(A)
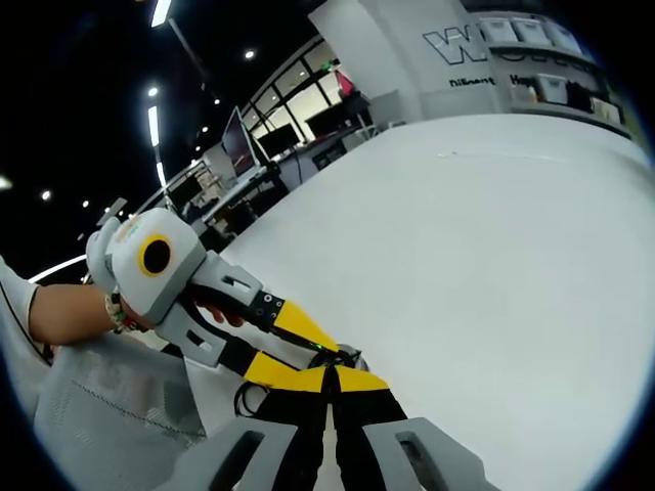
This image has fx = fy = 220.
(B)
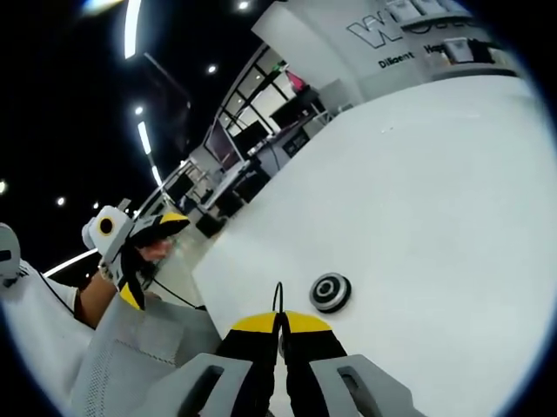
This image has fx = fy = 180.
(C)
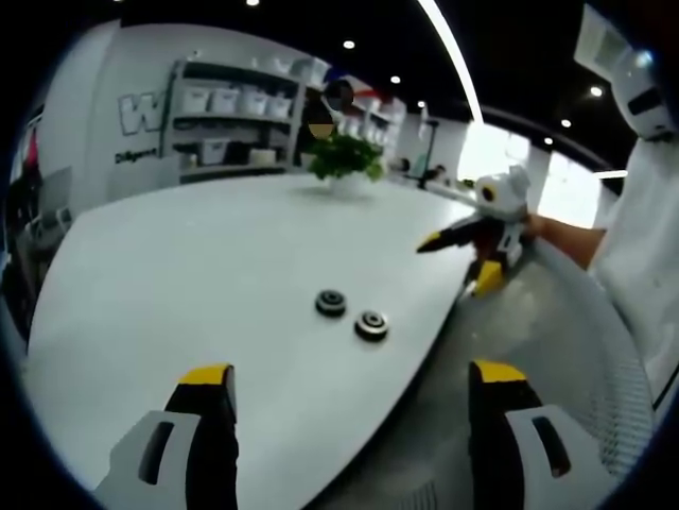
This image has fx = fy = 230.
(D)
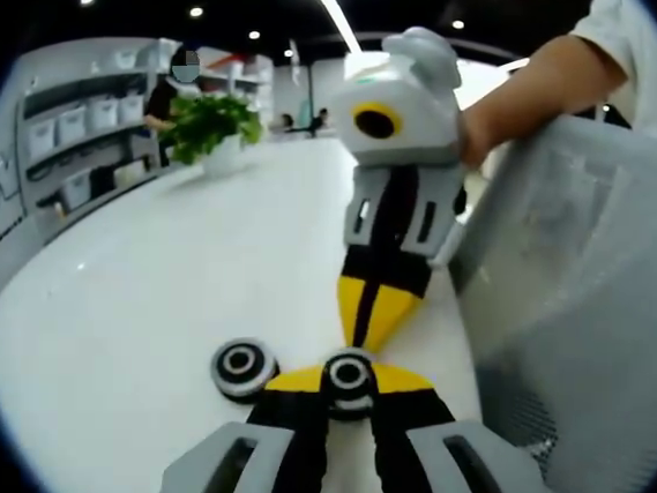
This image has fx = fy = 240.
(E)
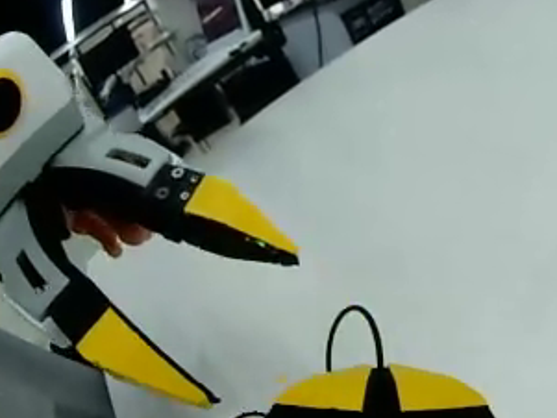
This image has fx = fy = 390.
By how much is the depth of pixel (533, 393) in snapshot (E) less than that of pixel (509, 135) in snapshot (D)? 4.7 cm
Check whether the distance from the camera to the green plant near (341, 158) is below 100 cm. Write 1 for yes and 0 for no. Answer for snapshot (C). 1
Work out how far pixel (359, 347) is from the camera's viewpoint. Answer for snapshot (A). 15.6 cm
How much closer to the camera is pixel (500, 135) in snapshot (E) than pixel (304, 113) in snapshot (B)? 207.8 cm
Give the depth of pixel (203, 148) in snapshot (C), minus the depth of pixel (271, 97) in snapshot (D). -228.6 cm
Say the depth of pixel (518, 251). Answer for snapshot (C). 24.2 cm
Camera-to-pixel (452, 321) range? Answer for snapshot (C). 33.7 cm
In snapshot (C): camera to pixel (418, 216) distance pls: 92.1 cm
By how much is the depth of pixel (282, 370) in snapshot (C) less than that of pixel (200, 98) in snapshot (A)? 227.5 cm
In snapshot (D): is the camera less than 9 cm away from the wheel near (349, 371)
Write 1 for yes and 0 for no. 0
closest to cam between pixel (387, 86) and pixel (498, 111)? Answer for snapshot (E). pixel (498, 111)
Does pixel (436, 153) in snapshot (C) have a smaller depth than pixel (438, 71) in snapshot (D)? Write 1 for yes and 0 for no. 0
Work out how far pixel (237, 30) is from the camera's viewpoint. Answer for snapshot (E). 68.0 cm
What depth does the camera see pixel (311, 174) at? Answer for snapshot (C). 150.1 cm
